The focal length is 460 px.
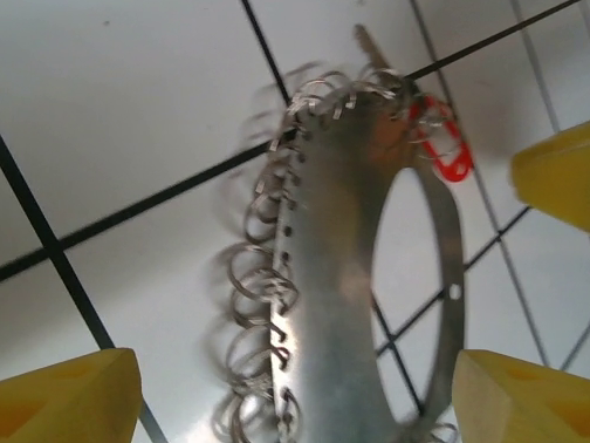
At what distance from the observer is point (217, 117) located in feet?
0.54

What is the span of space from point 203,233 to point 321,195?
0.05 meters

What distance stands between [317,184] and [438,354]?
0.342 feet

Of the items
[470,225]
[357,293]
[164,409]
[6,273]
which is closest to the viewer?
[6,273]

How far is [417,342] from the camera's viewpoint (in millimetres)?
215

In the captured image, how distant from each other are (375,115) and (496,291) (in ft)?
0.40

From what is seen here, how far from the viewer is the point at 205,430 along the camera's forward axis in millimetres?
155

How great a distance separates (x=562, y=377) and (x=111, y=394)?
7.7 centimetres

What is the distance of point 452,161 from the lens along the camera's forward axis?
0.786ft

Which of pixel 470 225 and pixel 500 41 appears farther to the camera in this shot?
pixel 500 41

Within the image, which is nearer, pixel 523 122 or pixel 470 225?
pixel 470 225

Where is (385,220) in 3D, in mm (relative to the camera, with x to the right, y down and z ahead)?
(41, 0, 209)

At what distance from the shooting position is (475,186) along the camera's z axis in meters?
0.25

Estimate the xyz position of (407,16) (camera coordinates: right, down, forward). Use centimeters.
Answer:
(5.7, -10.2, 22.8)

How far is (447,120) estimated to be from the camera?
240mm

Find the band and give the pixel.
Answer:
(340, 304)

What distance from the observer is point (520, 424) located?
0.229 feet

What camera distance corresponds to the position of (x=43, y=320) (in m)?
0.13
